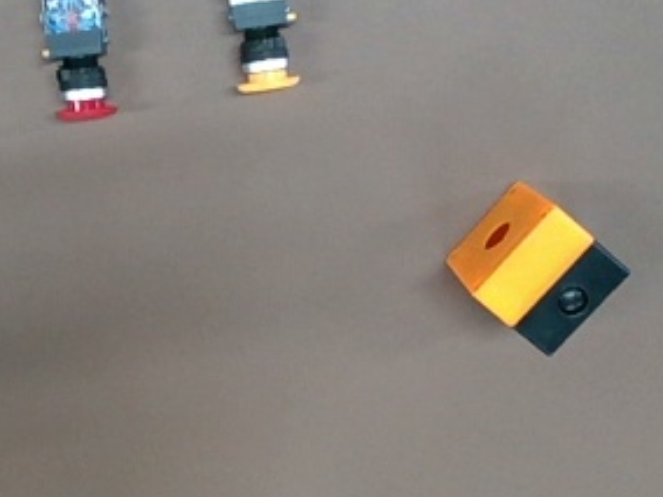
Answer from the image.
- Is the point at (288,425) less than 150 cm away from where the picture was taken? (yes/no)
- Yes
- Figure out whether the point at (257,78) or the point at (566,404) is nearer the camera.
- From the camera's viewpoint, the closer of the point at (566,404) and the point at (257,78) is the point at (257,78).
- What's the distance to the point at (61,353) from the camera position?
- The scene depth at the point at (61,353) is 60.8 cm.
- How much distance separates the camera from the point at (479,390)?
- In this image, the depth of the point at (479,390) is roughly 64.9 cm.
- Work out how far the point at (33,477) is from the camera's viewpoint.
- Along the camera's viewing axis, the point at (33,477) is 63.1 cm out.
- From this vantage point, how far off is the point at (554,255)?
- Relative to the camera, the point at (554,255) sits at a depth of 54.4 cm.
